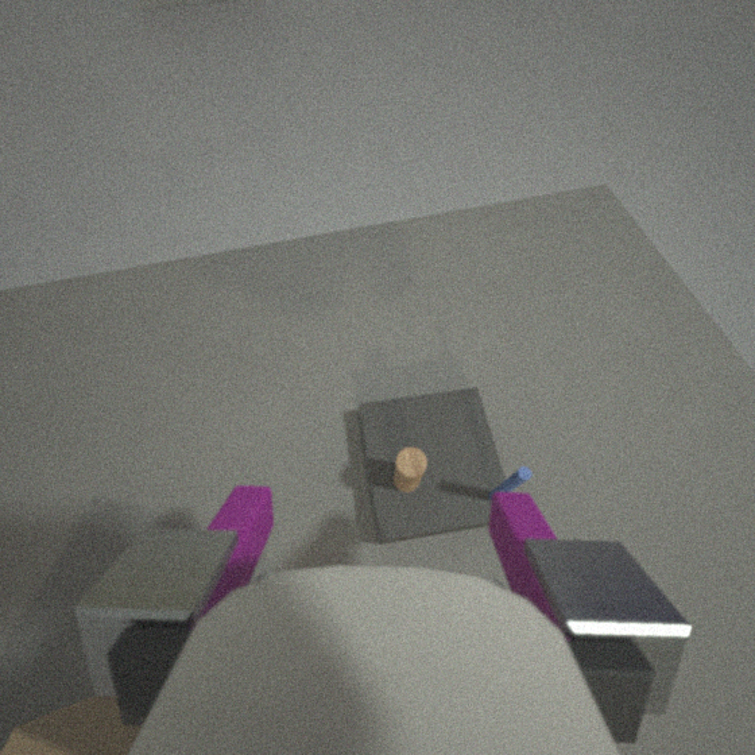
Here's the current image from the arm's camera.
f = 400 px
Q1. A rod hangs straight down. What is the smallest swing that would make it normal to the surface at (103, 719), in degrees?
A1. 90 deg.

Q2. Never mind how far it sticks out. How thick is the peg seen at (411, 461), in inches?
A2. 0.5 inches.

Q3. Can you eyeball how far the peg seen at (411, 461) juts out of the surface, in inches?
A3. 1.2 inches.

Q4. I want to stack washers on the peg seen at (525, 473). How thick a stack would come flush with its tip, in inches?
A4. 1.8 inches.

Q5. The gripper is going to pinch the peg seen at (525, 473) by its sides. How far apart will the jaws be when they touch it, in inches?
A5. 0.2 inches.

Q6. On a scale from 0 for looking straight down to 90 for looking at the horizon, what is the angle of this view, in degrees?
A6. 28 deg.

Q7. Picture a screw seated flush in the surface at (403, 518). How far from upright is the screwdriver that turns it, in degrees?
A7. 0 deg.

